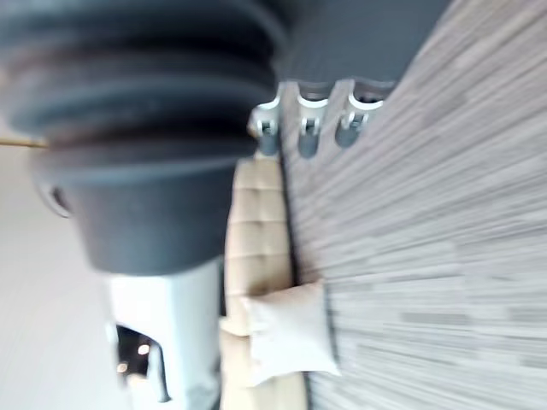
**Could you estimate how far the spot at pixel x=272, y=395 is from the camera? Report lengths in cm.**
123.1 centimeters.

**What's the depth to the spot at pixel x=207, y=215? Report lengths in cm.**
8.3 centimeters.

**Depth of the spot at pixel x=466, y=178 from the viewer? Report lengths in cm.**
62.1 centimeters.

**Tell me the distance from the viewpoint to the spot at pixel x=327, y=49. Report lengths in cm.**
6.1 centimeters.

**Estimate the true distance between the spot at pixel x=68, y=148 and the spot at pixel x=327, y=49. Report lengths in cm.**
6.1 centimeters.

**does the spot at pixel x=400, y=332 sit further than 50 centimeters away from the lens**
Yes.

